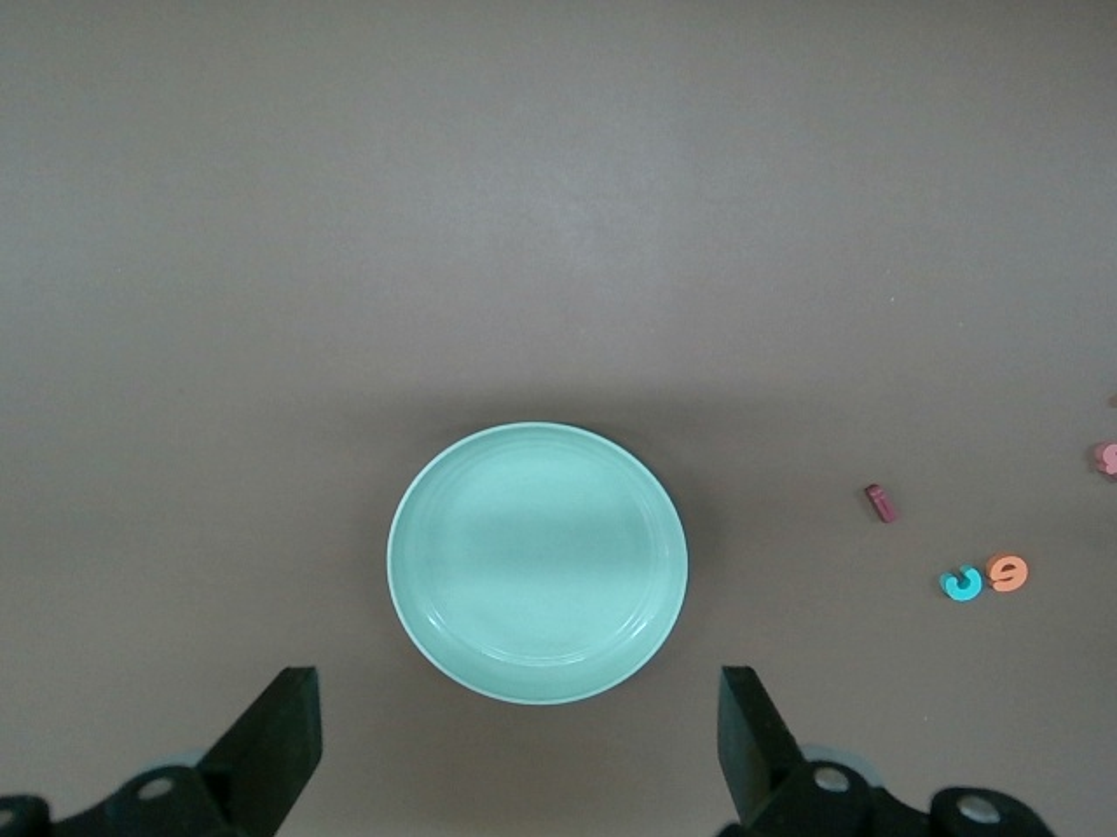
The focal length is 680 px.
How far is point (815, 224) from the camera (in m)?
0.43
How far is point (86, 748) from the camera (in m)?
0.50
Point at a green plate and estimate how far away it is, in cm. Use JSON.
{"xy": [536, 544], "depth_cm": 46.6}
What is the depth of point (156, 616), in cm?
48.3
